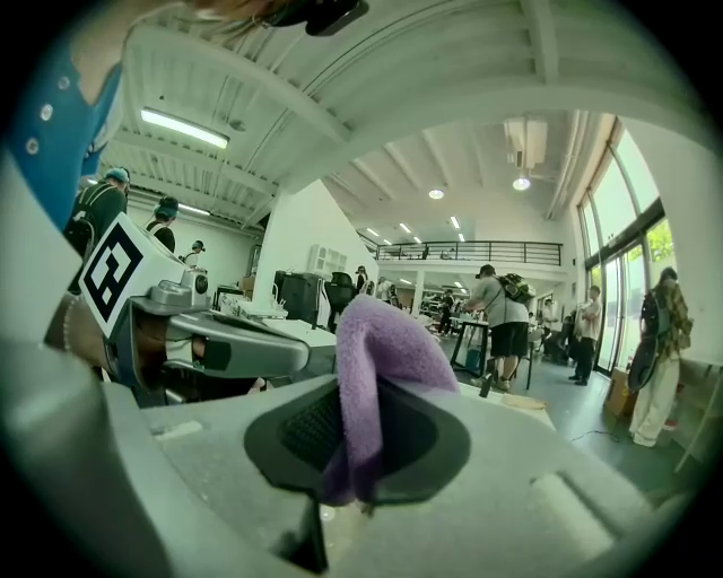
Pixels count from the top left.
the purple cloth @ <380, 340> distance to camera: 8.7 cm.
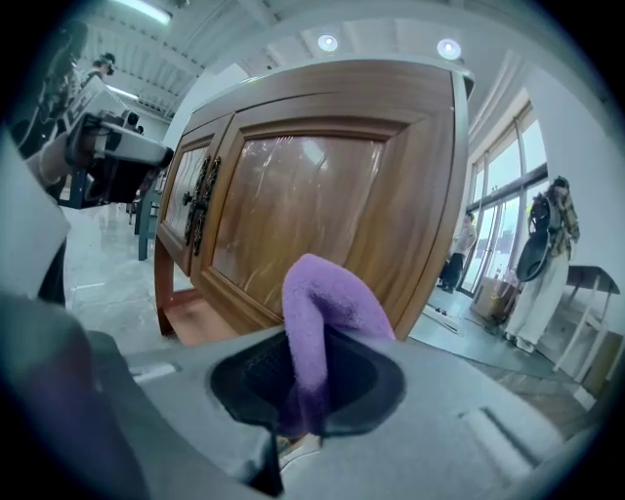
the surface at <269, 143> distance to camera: 14.1 cm.
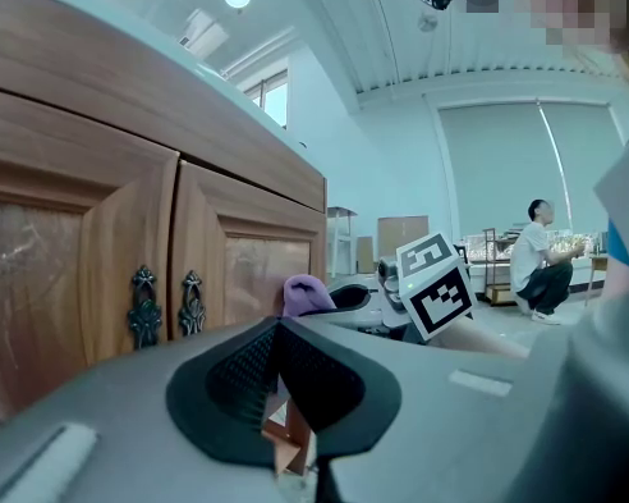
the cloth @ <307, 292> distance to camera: 23.7 cm.
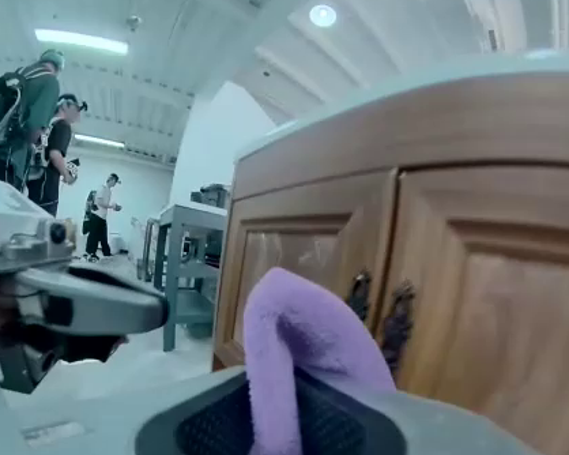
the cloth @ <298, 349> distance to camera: 8.2 cm.
